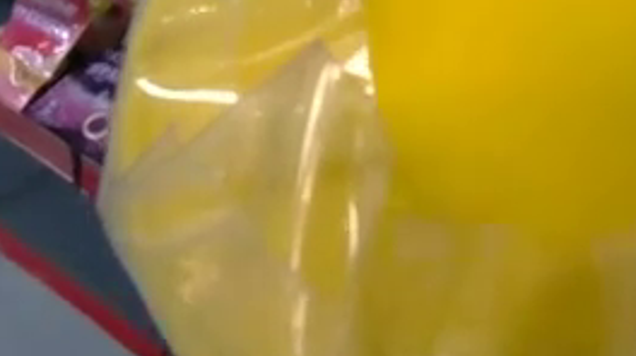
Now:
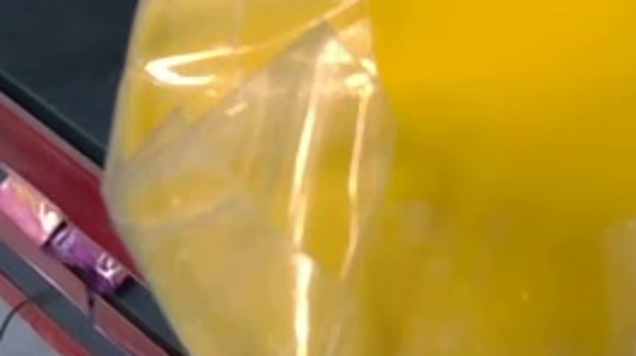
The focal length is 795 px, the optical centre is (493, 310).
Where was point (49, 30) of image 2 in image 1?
out of view
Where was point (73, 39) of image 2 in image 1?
out of view
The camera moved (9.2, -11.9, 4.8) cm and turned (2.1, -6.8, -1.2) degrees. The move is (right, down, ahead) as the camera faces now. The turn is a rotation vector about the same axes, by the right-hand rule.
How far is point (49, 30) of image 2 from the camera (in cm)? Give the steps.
In image 1: out of view, so can't triangulate
Depth: about 41.8 cm
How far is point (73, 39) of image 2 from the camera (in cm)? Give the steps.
In image 1: out of view, so can't triangulate
Depth: about 41.2 cm
